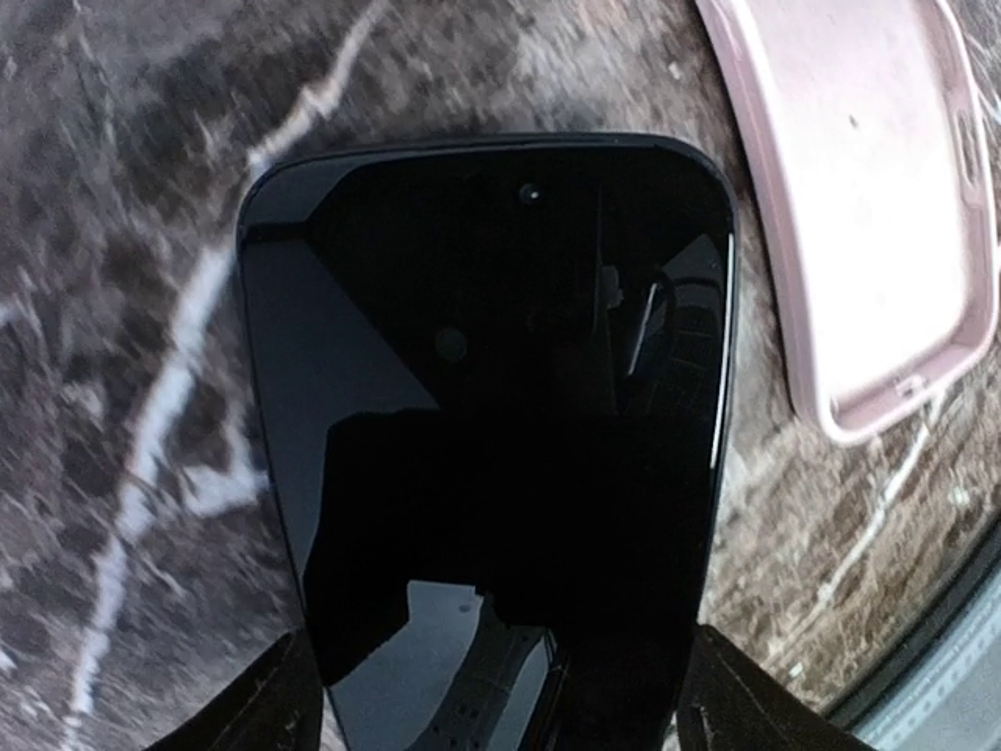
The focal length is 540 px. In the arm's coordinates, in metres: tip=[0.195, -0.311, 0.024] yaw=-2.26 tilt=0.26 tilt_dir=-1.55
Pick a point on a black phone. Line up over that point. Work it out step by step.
Black phone: pixel (488, 321)
Where the gripper would land: (500, 662)
Gap right in the image: about -0.002 m
Gap up in the image: about 0.065 m
Image right, in the arm's axes = (cos(yaw), sin(yaw)) = (cos(-2.26), sin(-2.26)) = (-0.636, -0.772)
Image up, in the arm's axes = (-sin(yaw), cos(yaw)) = (0.772, -0.636)
Move = gap right * image right + gap up * image up = -0.002 * (-0.636, -0.772) + 0.065 * (0.772, -0.636) = (0.051, -0.040) m
New position = tip + move = (0.195, -0.311) + (0.051, -0.040) = (0.246, -0.351) m
Length of the move = sqrt(0.051^2 + (-0.040)^2) = 0.065 m
Lined up already (within 0.02 m)? 0.065 >= 0.02, so no
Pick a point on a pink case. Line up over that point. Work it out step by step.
Pink case: pixel (853, 93)
Where the gripper would land: (500, 662)
Gap right in the image: about 0.079 m
Gap up in the image: about 0.110 m
Image right, in the arm's axes = (cos(yaw), sin(yaw)) = (cos(-2.26), sin(-2.26)) = (-0.636, -0.772)
Image up, in the arm's axes = (-sin(yaw), cos(yaw)) = (0.772, -0.636)
Move = gap right * image right + gap up * image up = 0.079 * (-0.636, -0.772) + 0.110 * (0.772, -0.636) = (0.035, -0.131) m
New position = tip + move = (0.195, -0.311) + (0.035, -0.131) = (0.230, -0.442) m
Length of the move = sqrt(0.035^2 + (-0.131)^2) = 0.136 m
Lined up already (within 0.02 m)? 0.136 >= 0.02, so no
